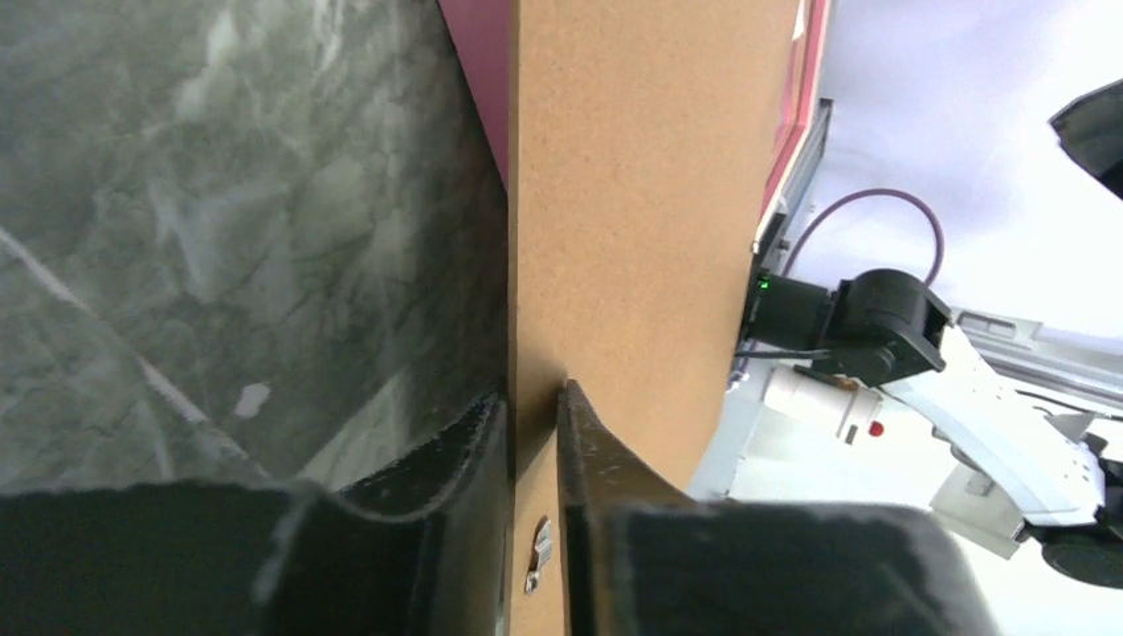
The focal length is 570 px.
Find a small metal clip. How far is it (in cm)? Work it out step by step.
Location: (543, 539)
Edges: (533, 592), (548, 520)
Size in the image = √((548 − 533)² + (592 − 520)²) = 74 px
Physical size ≈ 2.1 cm
Depth = focal length × physical size ÷ size in the image = 570 × 2.1 ÷ 74 = 16.2 cm
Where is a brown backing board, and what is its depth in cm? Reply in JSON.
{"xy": [649, 76], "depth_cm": 16.6}
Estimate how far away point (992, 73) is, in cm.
55.2
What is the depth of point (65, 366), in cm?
8.5
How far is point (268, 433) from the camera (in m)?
0.120
